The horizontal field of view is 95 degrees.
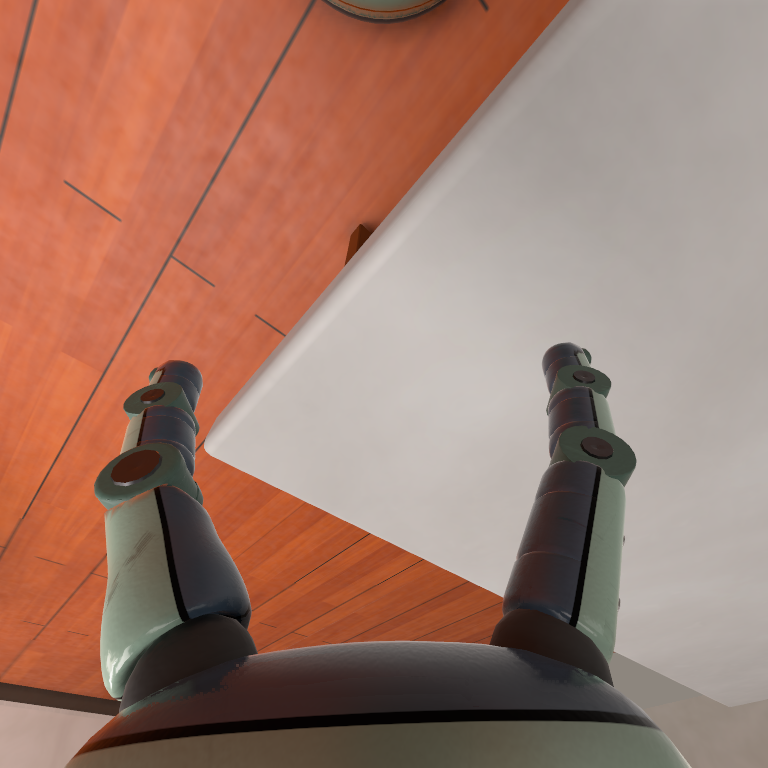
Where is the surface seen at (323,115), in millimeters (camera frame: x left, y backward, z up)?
(136, -789, 604)

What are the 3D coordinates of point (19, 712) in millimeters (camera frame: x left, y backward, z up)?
(2942, -2830, -2652)

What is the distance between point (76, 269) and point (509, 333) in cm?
121.9

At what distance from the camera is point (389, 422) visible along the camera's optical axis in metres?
0.290

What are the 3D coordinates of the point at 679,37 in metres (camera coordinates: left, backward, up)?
(-0.134, -0.159, 0.157)

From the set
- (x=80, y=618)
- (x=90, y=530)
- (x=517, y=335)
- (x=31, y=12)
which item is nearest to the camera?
(x=517, y=335)

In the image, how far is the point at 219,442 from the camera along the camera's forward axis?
0.980 feet

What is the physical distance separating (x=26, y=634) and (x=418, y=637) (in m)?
2.651

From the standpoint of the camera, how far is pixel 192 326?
3.541 ft

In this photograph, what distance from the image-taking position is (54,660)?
2.617m

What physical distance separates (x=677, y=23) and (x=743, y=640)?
35.37 inches

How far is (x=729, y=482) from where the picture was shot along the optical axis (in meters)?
0.349

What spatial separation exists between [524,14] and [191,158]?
2.549 ft

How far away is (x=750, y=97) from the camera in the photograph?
6.79 inches

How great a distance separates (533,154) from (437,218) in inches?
2.23

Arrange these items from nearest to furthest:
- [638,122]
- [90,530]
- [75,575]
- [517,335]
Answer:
[638,122] < [517,335] < [90,530] < [75,575]

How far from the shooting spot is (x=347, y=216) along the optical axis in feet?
2.991

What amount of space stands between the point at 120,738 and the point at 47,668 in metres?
4.303

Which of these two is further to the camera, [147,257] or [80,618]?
[80,618]

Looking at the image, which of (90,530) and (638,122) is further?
(90,530)

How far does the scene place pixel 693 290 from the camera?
230mm

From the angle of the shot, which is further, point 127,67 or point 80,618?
point 80,618

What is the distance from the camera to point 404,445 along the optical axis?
0.306m
